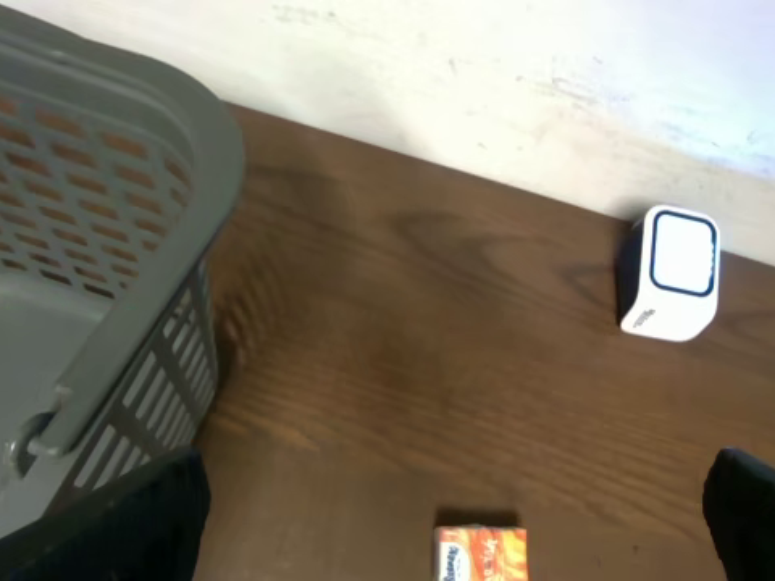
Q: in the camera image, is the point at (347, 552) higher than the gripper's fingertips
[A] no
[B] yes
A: [A]
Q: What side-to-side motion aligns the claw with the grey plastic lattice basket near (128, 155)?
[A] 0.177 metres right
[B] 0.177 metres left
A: [B]
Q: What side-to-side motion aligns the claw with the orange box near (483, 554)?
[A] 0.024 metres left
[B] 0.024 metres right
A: [B]
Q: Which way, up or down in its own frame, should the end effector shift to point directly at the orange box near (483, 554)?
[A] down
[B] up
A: [A]
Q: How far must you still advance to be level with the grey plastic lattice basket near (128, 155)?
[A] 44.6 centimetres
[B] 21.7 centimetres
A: [B]
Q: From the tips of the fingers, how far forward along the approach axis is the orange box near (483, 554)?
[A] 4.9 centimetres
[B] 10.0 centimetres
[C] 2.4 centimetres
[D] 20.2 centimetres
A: [D]
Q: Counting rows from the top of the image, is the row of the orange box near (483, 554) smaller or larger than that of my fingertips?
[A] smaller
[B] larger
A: [B]
